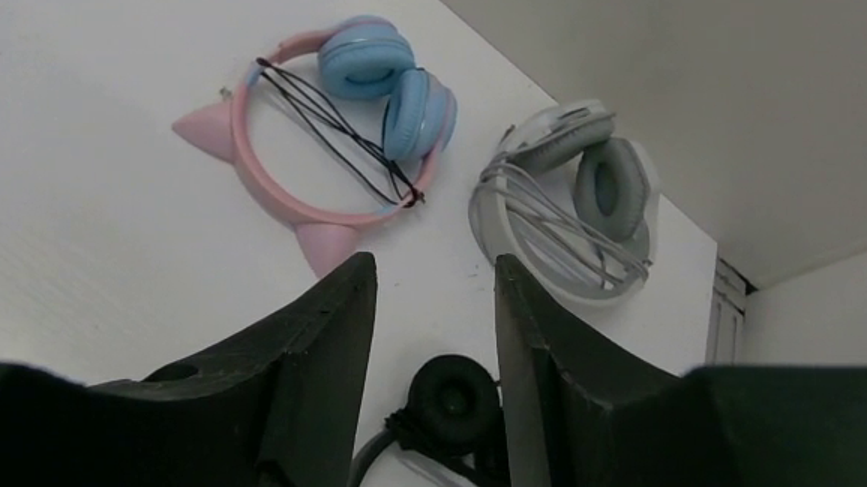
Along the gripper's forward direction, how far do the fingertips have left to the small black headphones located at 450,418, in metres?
0.062 metres.
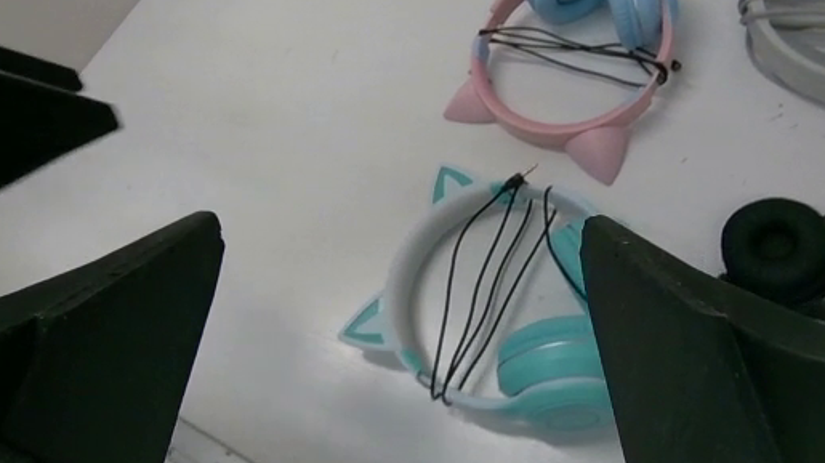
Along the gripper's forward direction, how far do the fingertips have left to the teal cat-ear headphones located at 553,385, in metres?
0.051 metres.
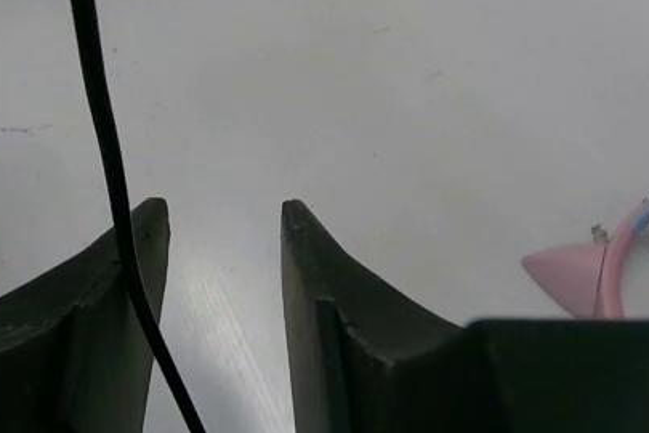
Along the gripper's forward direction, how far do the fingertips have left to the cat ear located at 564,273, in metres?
0.097 metres.
